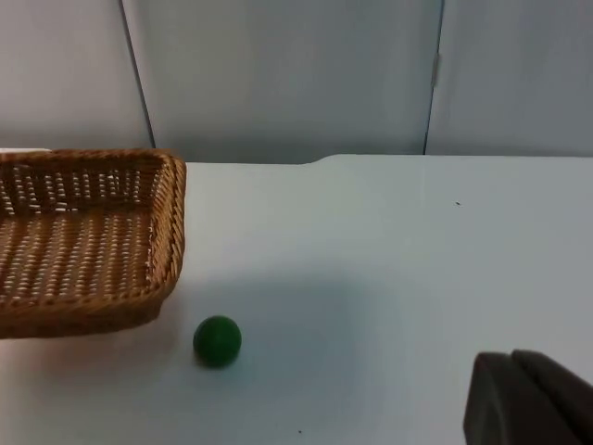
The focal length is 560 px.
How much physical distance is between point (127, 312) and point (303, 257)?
24.0cm

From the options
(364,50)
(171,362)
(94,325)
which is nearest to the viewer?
(94,325)

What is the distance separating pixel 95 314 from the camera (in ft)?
1.417

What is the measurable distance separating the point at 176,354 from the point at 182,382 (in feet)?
0.109

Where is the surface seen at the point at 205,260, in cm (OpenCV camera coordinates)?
(-10.1, 2.4, 63.3)

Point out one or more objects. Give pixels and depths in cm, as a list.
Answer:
- grey partition wall [279, 75]: 77.5 cm

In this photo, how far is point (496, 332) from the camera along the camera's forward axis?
53.4 centimetres

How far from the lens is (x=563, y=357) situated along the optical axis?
50.8 cm

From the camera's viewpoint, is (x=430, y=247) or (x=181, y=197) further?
(x=430, y=247)

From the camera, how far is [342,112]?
31.54 inches

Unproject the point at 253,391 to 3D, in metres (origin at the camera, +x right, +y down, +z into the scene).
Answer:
(-0.036, 0.133, 0.492)

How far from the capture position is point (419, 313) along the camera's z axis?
55.6cm

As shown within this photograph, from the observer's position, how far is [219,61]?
2.531 ft

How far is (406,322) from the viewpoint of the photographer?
1.799ft

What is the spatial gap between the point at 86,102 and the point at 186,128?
5.83 inches

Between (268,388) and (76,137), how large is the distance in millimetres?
570

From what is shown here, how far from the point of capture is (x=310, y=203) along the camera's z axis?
2.336 ft

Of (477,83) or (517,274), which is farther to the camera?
(477,83)
